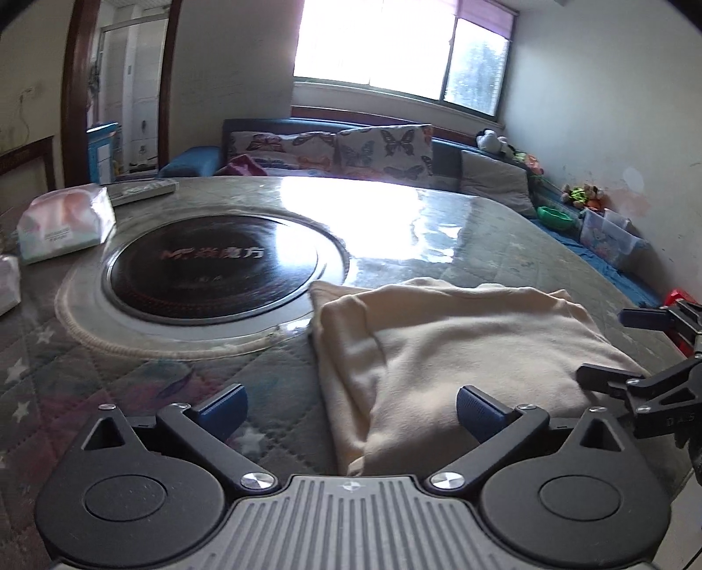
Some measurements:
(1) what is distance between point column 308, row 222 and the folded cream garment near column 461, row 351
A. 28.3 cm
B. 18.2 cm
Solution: A.
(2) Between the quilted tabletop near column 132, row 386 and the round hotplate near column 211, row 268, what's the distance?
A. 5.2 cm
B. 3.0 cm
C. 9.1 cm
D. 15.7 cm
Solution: D.
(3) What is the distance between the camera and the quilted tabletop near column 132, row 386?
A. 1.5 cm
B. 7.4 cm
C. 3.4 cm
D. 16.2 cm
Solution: D.
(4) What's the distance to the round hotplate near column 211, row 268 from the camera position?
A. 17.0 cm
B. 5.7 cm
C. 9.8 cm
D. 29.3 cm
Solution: D.
